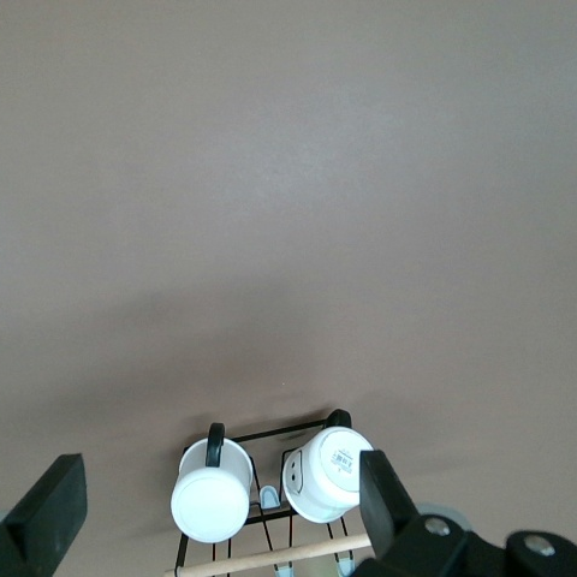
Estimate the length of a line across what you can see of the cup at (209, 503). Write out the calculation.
Actual span ≈ 11.8 cm
Edge pixels: (200, 541), (226, 440)
Span in pixels = sqrt((226 - 200)^2 + (541 - 440)^2) = 104 px
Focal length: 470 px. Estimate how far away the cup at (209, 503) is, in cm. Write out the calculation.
Depth = focal length * actual span / span in pixels = 470 * 11.8 / 104 = 53.3 cm
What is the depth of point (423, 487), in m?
0.676
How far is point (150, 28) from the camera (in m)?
0.563
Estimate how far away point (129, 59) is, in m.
0.569
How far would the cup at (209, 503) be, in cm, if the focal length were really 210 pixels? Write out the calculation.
Depth = focal length * actual span / span in pixels = 210 * 11.8 / 104 = 23.8 cm
